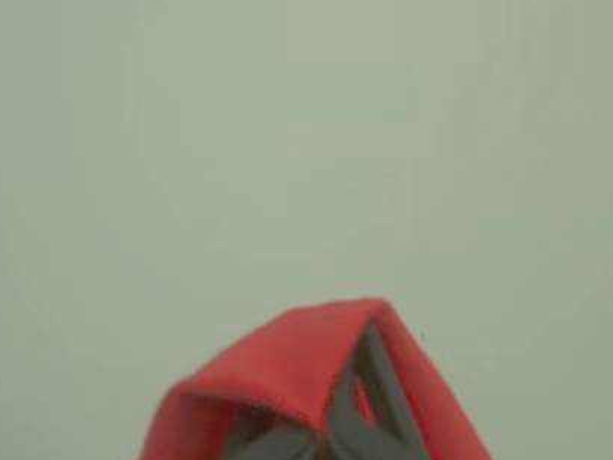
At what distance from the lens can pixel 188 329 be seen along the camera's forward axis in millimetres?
563

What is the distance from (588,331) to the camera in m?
0.63

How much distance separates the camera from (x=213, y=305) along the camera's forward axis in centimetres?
56.3

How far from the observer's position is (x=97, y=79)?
51.7 cm

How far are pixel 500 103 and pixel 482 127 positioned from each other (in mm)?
21

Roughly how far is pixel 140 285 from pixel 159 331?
1.58 inches

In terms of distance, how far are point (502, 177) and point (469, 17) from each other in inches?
4.68

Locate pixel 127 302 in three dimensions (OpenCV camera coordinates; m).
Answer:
(-0.135, 0.055, 0.557)

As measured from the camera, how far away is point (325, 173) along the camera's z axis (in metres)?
0.56

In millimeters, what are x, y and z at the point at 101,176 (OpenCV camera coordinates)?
(-143, -37, 530)

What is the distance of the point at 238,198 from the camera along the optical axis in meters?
0.55

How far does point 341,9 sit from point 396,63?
53 mm

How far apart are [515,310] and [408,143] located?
169 millimetres

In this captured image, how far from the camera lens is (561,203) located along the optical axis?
0.61 meters

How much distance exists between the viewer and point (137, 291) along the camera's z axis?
552 mm

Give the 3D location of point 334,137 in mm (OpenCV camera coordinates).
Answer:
(20, -65, 556)

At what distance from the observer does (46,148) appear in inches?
20.49

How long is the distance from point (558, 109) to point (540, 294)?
0.478ft
